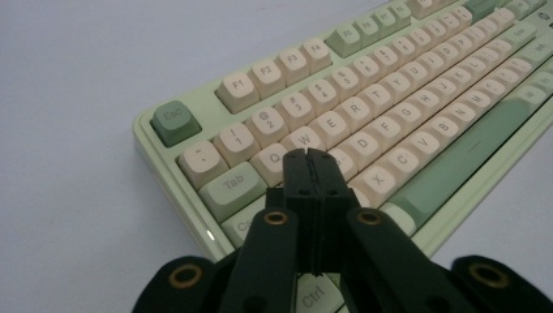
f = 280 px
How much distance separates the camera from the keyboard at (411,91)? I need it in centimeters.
Approximately 17.5 cm.

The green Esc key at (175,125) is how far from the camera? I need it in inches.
Roughly 5.3 in.

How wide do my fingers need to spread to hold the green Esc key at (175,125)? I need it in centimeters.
2.0 cm wide.

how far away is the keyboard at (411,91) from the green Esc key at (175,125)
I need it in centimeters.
The distance is about 14.0 cm.

